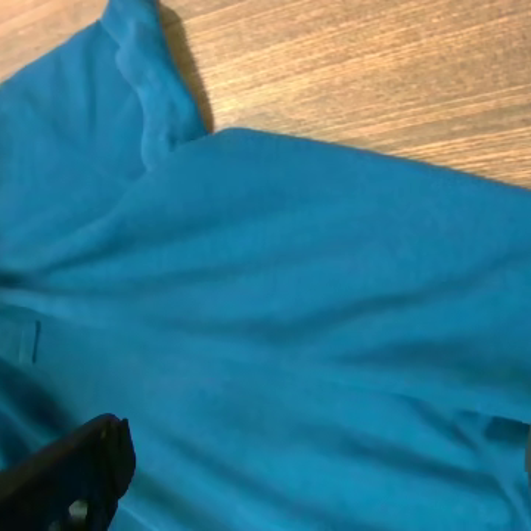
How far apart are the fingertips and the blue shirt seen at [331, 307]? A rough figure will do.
8in
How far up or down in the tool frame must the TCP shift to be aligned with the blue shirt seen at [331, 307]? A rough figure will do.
down: 3in
